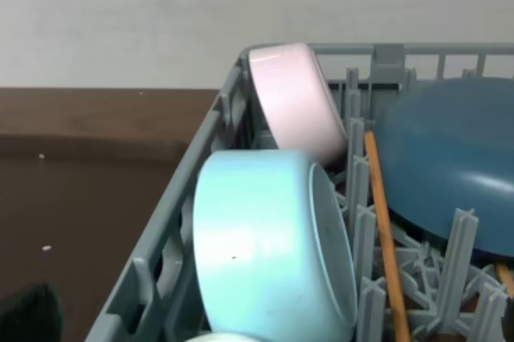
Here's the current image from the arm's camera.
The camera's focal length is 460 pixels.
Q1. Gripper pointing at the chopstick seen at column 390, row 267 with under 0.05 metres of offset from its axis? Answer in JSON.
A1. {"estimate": false}

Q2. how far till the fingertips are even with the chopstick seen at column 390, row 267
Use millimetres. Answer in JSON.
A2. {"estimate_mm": 143}

